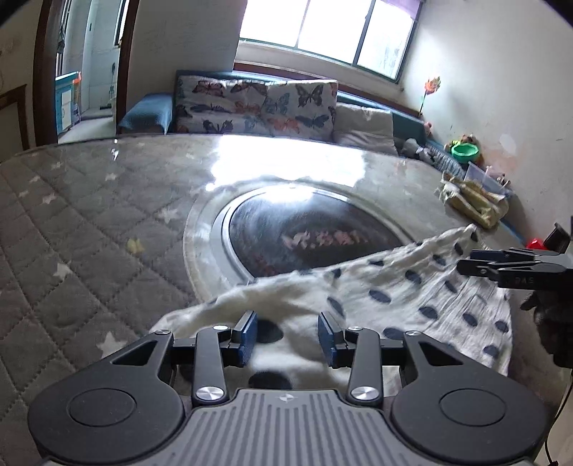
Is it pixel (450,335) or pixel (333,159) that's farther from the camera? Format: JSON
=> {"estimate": "pixel (333,159)"}
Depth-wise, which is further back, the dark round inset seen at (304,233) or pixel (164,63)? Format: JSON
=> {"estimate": "pixel (164,63)"}
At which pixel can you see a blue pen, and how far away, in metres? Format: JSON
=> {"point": null, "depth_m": null}
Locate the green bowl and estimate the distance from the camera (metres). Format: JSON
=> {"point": [465, 152], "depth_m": 1.80}
